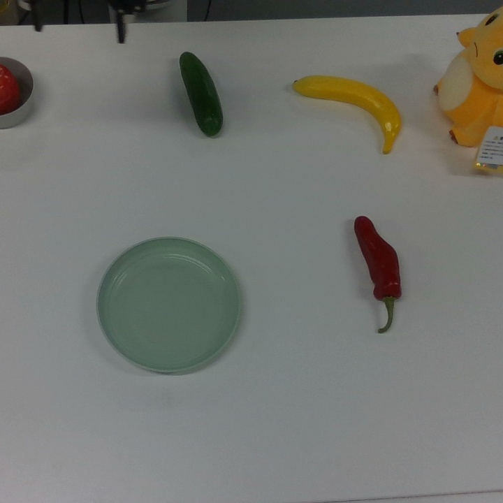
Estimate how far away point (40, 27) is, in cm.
68.5
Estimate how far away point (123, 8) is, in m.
0.643
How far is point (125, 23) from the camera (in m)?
0.665
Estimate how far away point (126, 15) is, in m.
0.656
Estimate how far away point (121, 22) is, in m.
0.661
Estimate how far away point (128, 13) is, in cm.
65.4
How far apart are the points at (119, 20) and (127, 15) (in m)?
0.010
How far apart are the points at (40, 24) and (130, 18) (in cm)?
10.2
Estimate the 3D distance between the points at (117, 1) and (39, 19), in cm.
10.1
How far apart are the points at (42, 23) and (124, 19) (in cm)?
9.9
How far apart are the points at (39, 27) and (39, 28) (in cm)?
0.1
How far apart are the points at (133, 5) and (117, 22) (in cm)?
3.1
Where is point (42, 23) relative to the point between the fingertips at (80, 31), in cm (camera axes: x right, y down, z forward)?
-4.2, -0.8, -0.1
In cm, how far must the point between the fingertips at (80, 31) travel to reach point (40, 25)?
4.4
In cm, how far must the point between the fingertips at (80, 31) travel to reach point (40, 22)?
4.4
